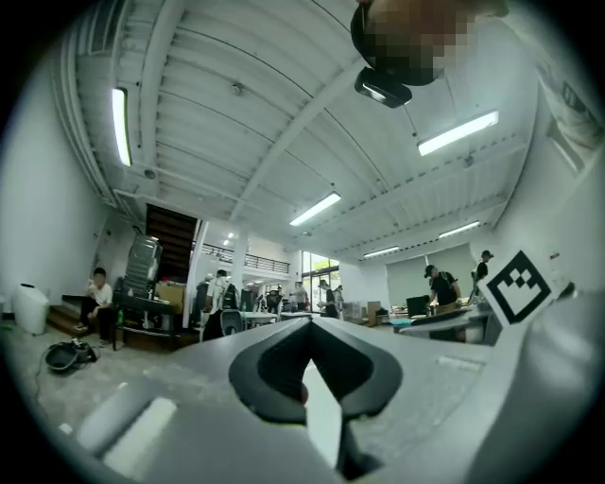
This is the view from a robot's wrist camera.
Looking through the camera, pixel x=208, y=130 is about 123 centimetres away.
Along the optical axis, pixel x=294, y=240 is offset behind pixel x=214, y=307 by 229 centimetres.
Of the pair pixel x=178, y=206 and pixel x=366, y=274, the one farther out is pixel x=366, y=274.
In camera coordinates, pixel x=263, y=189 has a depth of 227 centimetres.
